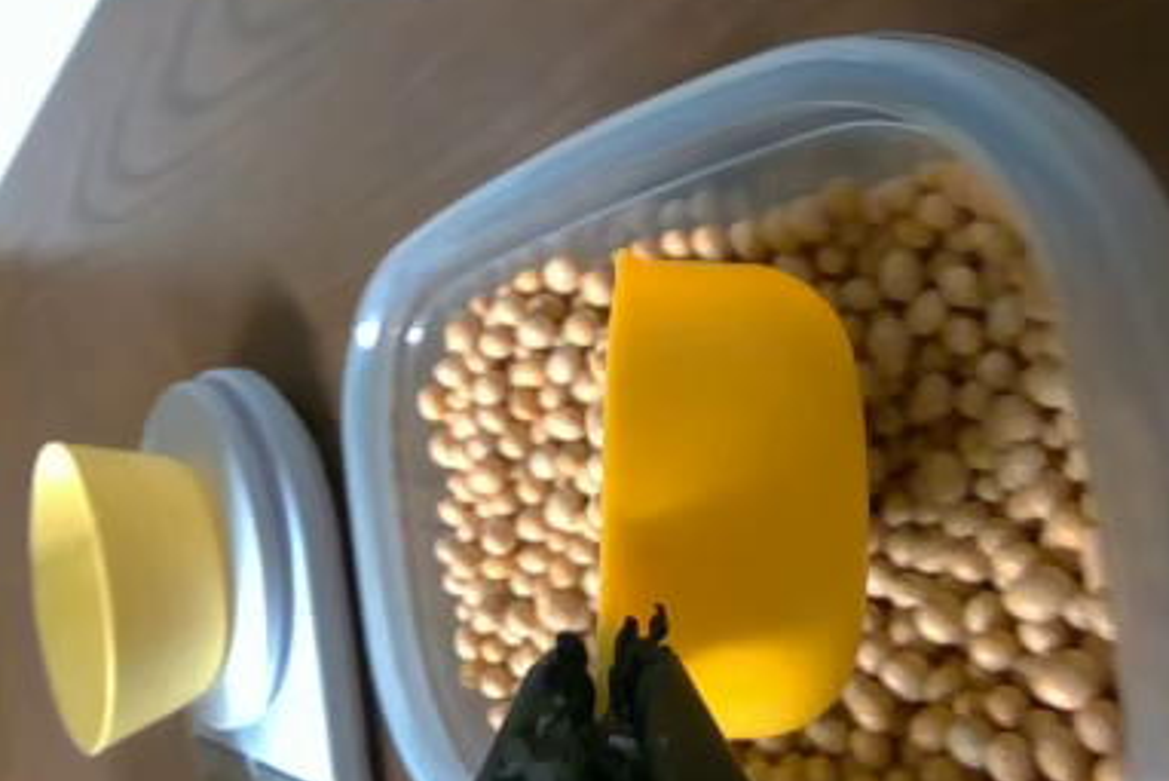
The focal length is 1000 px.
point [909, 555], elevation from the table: 4.8 centimeters
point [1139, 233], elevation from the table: 6.9 centimeters
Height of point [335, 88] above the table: 0.0 centimeters
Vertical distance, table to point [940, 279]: 4.9 centimeters
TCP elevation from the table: 11.1 centimeters
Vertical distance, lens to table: 16.9 centimeters
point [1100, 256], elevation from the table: 7.0 centimeters
